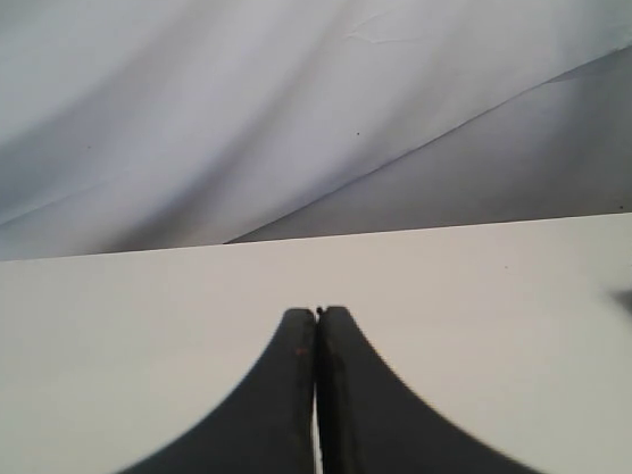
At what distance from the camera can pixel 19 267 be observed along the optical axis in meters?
0.687

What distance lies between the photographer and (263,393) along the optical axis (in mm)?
81

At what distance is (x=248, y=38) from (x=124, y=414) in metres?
0.639

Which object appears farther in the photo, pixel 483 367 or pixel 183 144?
pixel 183 144

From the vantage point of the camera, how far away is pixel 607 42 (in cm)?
95.2

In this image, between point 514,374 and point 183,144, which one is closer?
point 514,374

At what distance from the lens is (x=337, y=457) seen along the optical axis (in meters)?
0.078

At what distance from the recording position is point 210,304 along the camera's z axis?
58.2 cm

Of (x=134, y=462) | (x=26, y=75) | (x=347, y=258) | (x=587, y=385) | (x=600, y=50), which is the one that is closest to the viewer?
(x=134, y=462)

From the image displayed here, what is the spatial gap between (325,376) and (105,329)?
503 mm

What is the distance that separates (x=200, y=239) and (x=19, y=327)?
0.461m

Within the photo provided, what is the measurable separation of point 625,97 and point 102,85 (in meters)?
0.889

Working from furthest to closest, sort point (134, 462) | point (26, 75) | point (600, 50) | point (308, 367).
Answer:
point (600, 50)
point (26, 75)
point (134, 462)
point (308, 367)

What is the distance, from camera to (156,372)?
0.483 meters

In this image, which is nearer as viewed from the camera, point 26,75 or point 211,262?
point 211,262

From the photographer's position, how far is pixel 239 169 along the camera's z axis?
0.967 m

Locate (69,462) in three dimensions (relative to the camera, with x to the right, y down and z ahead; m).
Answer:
(-0.171, 0.156, 0.396)

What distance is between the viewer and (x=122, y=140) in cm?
90.9

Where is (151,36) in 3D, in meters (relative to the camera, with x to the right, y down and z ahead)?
(-0.254, -0.310, 0.861)

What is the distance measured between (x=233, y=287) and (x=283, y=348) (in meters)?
0.527

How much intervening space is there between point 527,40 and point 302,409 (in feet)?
3.279

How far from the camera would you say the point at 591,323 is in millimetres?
516

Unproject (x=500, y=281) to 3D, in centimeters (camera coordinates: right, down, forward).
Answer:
(19.5, 4.7, 59.7)
